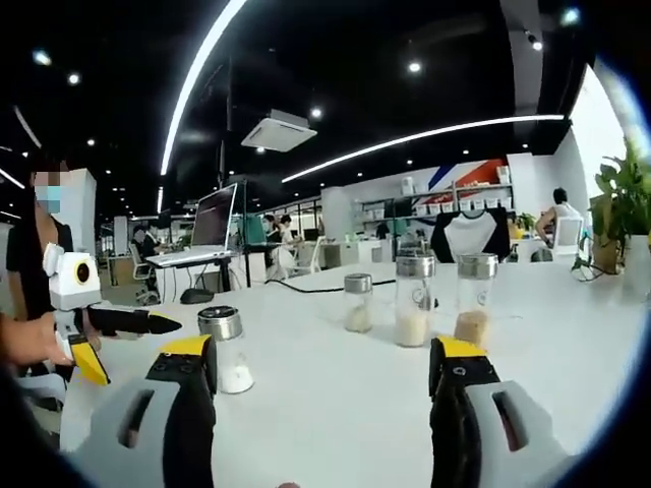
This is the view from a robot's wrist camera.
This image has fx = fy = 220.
Query: Find any table and give the pixel. Answer unknown if you can't see it.
Result: <345, 397>
Query: The spot at pixel <413, 112> is how far from the spot at pixel <417, 175>? Reply in plain English.
Result: I get 231 cm.
